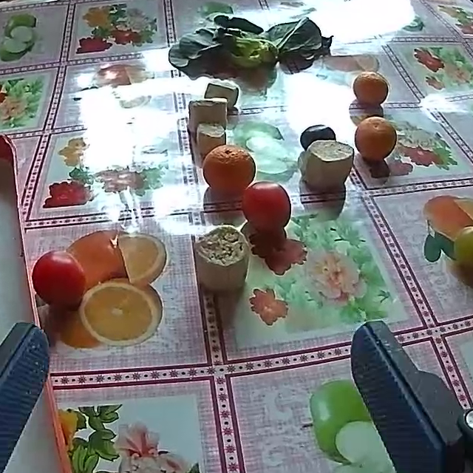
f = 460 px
Question: If the image is given a quarter turn counterclockwise, would the red tomato at x=58, y=278 end up above or below the rough beige chunk at x=325, y=165?
Answer: Below

Question: After rotating the image 360 degrees, is the rough beige chunk at x=325, y=165 on the right or left of the red tomato at x=58, y=278?
Answer: Right

Question: If the gripper ignored the item closer to the image's top edge, which of the red tomato at x=58, y=278 or the rough beige chunk at x=325, y=165 would it pick?
Answer: The red tomato

